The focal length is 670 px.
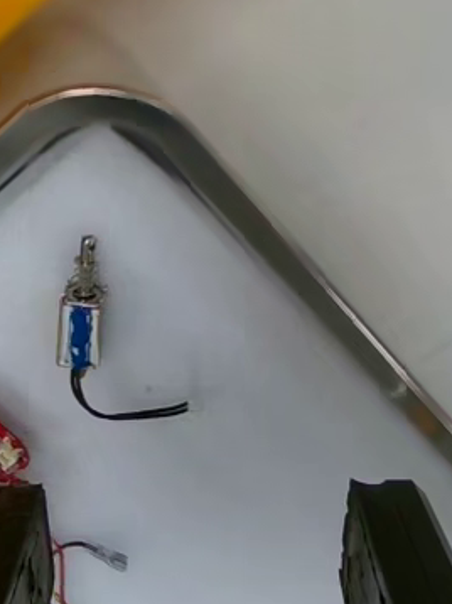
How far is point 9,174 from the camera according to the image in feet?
0.663

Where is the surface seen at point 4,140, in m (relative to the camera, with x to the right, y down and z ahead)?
(-0.067, -0.048, 0.192)

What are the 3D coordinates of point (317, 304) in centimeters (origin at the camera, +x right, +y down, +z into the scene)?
(3.3, 0.0, 24.2)

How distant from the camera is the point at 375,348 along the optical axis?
0.252 meters

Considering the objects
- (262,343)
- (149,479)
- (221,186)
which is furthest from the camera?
(149,479)

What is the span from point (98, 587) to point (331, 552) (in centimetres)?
11.4

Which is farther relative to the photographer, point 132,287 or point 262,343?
point 262,343

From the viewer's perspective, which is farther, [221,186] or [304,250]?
[304,250]

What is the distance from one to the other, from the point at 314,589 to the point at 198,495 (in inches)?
3.56

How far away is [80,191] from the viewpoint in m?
0.229

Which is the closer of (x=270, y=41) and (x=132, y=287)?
(x=270, y=41)

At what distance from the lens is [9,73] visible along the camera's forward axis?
20.8 centimetres

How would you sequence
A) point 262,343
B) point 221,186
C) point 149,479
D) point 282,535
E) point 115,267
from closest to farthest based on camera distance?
point 221,186 < point 115,267 < point 262,343 < point 149,479 < point 282,535

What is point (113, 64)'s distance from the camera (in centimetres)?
21.0

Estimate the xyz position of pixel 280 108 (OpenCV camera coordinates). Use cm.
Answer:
(1.9, -6.7, 22.5)

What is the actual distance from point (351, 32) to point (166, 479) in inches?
8.07

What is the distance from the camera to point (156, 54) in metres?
0.210

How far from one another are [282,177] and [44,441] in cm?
15.0

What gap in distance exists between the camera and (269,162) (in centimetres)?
23.6

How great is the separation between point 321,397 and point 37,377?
118mm

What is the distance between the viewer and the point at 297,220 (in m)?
0.250

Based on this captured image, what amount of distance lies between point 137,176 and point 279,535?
19.4cm

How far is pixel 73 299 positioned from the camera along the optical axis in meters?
0.240
